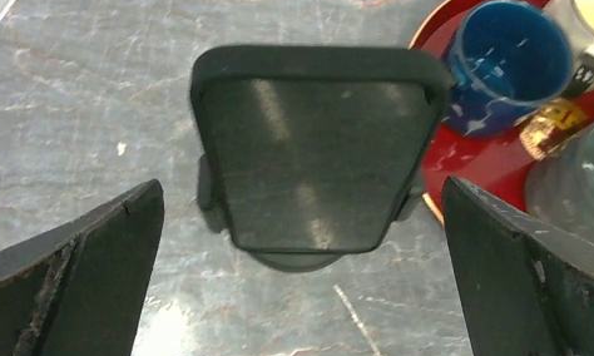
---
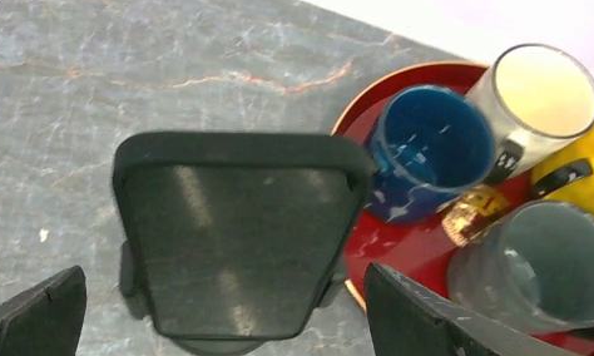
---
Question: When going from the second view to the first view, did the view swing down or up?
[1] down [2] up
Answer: [1] down

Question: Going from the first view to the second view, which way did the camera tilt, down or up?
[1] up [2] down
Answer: [1] up

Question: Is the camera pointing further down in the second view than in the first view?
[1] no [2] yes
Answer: [1] no

